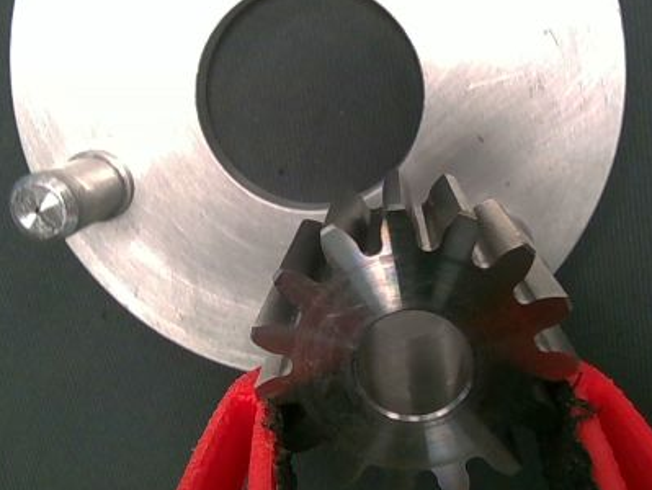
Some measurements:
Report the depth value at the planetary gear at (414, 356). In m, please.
0.080 m.
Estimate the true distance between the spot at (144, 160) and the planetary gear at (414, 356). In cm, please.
8.8 cm.
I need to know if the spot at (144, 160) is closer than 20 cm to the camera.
Yes.
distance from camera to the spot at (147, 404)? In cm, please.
16.6 cm.
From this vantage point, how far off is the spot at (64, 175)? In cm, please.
12.6 cm.
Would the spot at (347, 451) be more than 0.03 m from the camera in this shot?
Yes.
